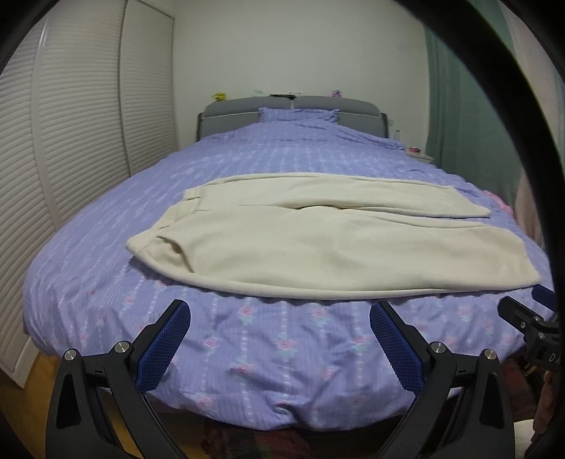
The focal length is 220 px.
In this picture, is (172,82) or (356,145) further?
(172,82)

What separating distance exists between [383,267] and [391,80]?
2387 millimetres

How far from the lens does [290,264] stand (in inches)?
12.35

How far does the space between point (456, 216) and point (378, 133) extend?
1.614 m

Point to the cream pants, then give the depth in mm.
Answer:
(226, 243), 343 mm

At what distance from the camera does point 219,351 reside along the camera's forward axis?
22.3cm

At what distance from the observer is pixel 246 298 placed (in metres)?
0.286

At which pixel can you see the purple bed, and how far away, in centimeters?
(282,353), 22.4 centimeters

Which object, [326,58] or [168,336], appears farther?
[326,58]

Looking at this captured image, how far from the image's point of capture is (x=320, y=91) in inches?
71.03

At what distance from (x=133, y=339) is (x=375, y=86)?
255.3cm

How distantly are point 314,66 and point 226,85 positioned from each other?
3.070ft

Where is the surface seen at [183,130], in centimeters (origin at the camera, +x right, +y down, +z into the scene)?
(-110.1, -124.9, 207.4)

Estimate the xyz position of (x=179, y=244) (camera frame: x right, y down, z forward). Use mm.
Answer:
(-158, 8, 313)

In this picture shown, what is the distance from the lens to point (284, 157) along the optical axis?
842 millimetres

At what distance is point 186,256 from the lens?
308 millimetres

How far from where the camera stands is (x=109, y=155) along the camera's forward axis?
1160 mm

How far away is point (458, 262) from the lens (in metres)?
0.301
